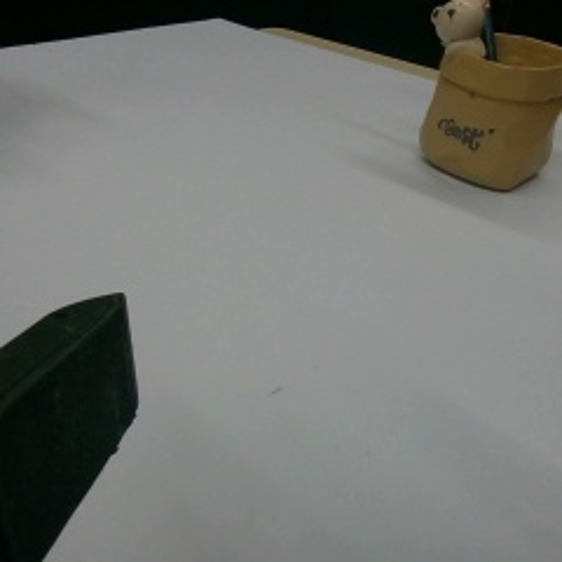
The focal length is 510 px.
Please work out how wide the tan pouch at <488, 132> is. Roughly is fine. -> About 7 centimeters.
